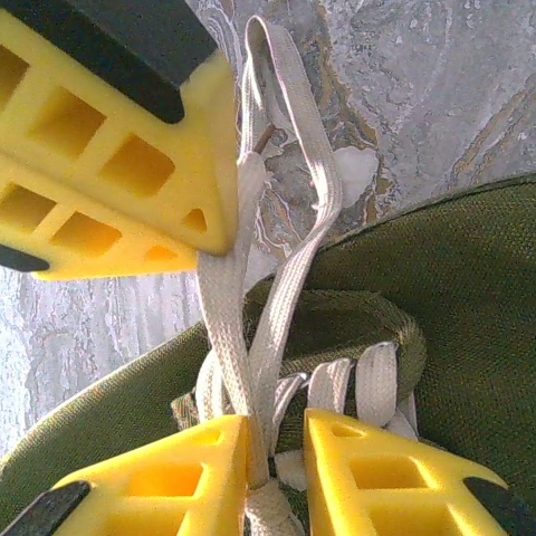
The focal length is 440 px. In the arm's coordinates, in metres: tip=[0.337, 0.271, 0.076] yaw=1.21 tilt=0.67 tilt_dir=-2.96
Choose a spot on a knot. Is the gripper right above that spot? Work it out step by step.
Knot: at (268, 513)
Spot straight below the gripper: (276, 433)
Error right in the image ≈ -0.001 m
Error up in the image ≈ -0.017 m
Image right, in the arm's axes = (cos(yaw), sin(yaw)) = (cos(1.21), sin(1.21)) = (0.353, 0.936)
Image up, in the arm's axes = (-sin(yaw), cos(yaw)) = (-0.936, 0.353)
Move = error right × image right + error up × image up = -0.001 × (0.353, 0.936) + (-0.017) × (-0.936, 0.353) = (0.016, -0.007) m
New position = tip + move = (0.337, 0.271) + (0.016, -0.007) = (0.353, 0.264) m
Distance to move = √(0.016² + (-0.007)²) = 0.017 m
Lined up (within 0.02 m)? 0.017 < 0.02, so yes
